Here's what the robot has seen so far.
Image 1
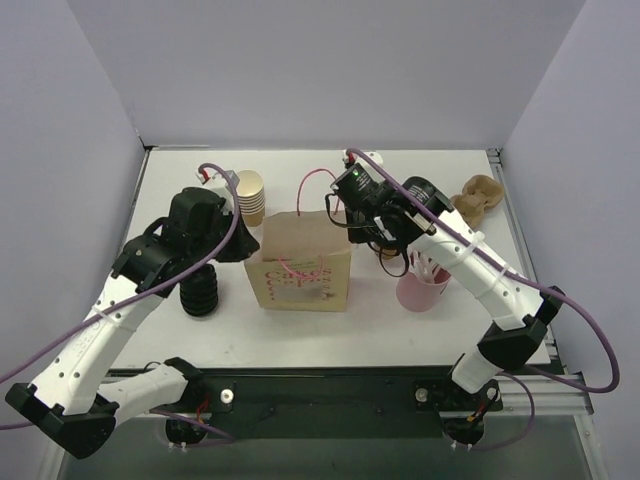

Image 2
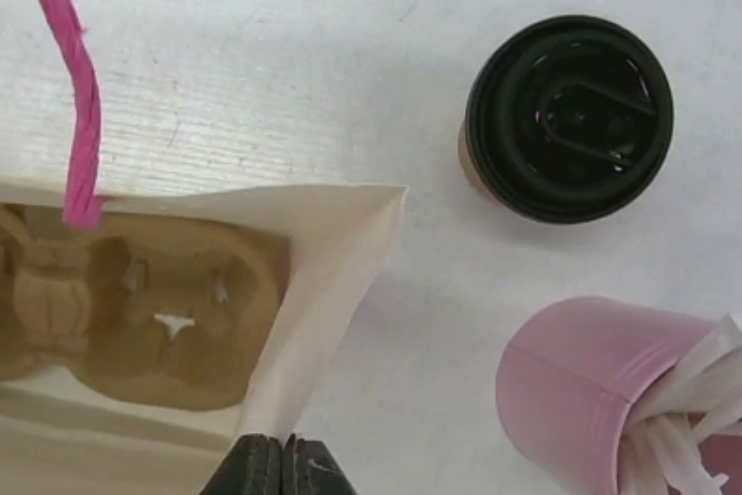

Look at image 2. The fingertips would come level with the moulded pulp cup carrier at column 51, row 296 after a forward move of 158 mm.
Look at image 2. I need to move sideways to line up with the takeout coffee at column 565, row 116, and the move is 122 mm right.
